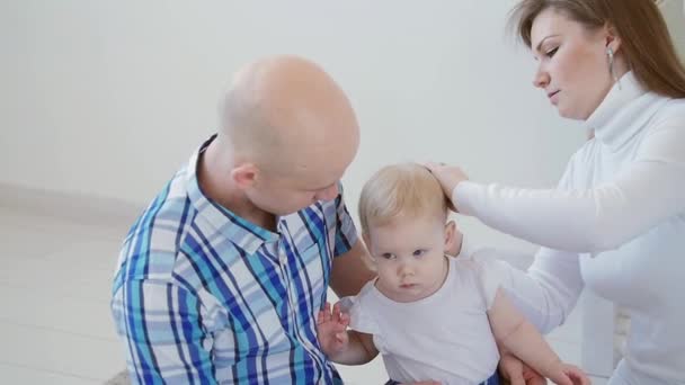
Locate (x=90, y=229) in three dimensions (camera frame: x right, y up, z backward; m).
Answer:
(-1.06, -0.15, -3.15)

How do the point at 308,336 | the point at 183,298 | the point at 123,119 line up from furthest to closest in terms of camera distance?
the point at 123,119
the point at 308,336
the point at 183,298

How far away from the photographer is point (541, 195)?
1.09 m

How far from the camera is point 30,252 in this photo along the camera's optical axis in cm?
281

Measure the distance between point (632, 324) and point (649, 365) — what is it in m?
0.08

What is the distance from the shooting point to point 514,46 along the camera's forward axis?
247cm

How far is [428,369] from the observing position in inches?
46.3

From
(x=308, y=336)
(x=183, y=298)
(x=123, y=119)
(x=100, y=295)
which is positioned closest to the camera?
(x=183, y=298)

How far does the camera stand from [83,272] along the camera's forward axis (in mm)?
2664

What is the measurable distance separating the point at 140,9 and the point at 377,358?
1.66m

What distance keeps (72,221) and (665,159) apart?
8.90 ft

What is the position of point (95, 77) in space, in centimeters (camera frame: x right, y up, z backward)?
(-101, 47, -306)

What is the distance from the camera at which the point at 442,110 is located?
263cm

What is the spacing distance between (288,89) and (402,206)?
0.95 ft

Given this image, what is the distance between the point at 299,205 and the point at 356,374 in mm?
1193

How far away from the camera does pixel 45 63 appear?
3.11 metres

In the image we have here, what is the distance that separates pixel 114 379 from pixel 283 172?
4.09 feet

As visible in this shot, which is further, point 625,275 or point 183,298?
point 625,275

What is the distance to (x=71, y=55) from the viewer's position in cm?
307

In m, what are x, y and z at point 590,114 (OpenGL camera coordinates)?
(0.42, 0.13, -1.27)

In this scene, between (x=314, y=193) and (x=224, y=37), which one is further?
(x=224, y=37)

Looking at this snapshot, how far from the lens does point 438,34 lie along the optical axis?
2559 mm

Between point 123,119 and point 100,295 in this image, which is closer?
point 100,295
